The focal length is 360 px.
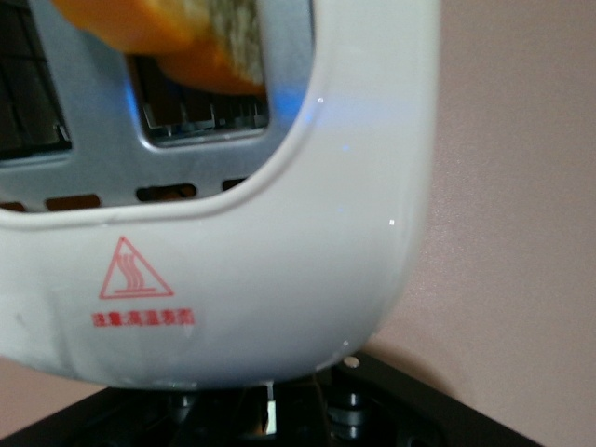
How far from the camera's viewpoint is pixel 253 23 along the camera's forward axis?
0.07m

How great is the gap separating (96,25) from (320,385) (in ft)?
0.33

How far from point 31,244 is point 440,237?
0.699 feet

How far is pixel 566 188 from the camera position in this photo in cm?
21.2

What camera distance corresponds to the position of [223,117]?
8.1 centimetres

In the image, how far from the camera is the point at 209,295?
7.4cm

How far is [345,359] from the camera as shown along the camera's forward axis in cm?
10.4

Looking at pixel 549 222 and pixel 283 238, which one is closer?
pixel 283 238

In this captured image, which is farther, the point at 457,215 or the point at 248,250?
the point at 457,215

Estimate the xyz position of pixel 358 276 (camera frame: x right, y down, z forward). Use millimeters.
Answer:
(11, 10, 70)

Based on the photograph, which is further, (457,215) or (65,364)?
(457,215)

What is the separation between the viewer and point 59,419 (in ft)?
0.26

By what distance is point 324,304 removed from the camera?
72mm

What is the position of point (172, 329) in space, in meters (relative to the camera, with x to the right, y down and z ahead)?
(-0.028, 0.023, 0.077)

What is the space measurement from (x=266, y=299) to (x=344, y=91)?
0.137 ft

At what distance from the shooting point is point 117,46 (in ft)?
0.22

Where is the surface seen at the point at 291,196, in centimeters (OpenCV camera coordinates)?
(-0.2, -0.5, 6.6)

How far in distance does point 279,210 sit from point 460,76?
0.19 meters

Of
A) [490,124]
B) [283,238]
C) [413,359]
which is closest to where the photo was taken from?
[283,238]

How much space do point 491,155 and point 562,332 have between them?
0.423 feet

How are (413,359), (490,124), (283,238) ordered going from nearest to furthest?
(283,238)
(490,124)
(413,359)

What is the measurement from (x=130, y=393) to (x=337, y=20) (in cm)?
9.5

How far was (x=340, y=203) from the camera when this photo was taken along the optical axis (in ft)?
0.22
